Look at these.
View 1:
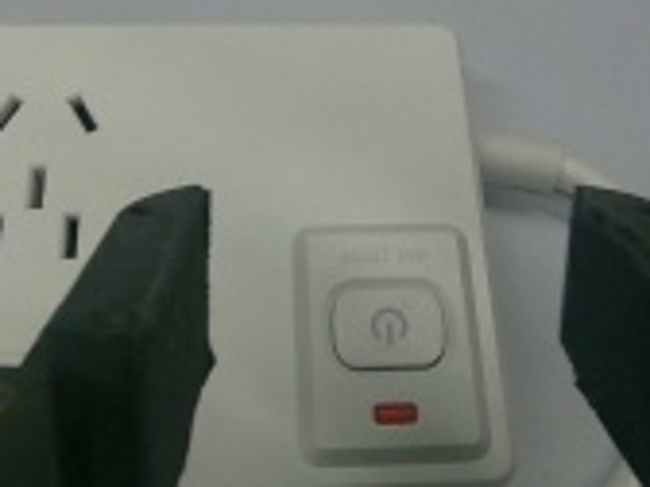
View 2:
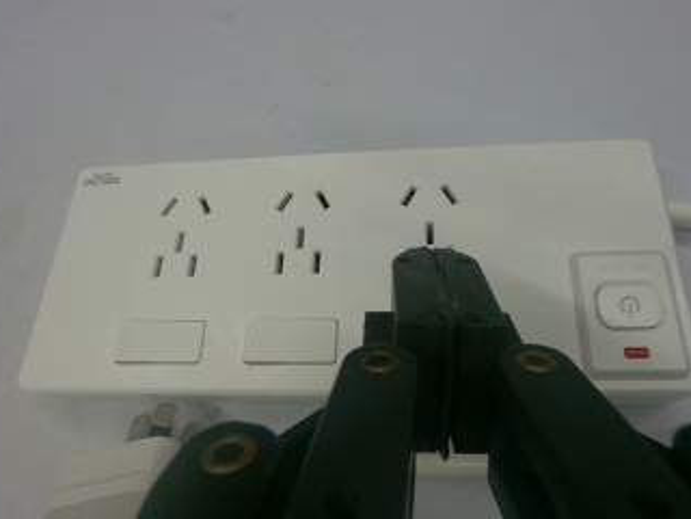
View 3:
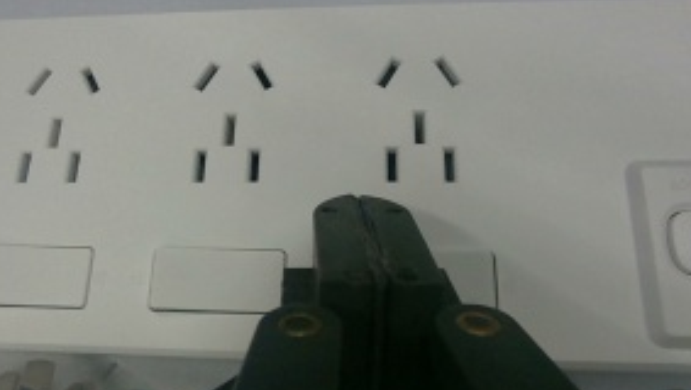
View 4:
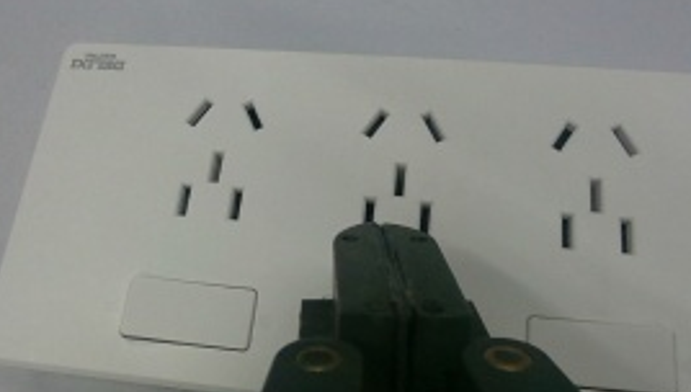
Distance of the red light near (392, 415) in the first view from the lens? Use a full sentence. The distance between the lens and the red light near (392, 415) in the first view is 13.3 centimeters.
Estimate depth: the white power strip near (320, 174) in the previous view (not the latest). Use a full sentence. The range from the camera to the white power strip near (320, 174) in the previous view (not the latest) is 12.1 centimeters.
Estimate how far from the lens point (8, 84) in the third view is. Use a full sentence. The estimated depth of point (8, 84) in the third view from the camera is 13.2 centimeters.
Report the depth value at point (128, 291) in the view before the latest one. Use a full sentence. Judging by eye, point (128, 291) in the view before the latest one is 11.4 centimeters from the camera.
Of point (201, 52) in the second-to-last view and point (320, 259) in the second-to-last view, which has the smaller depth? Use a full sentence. In the depth comparison of point (201, 52) in the second-to-last view and point (320, 259) in the second-to-last view, the closer one is point (320, 259) in the second-to-last view.
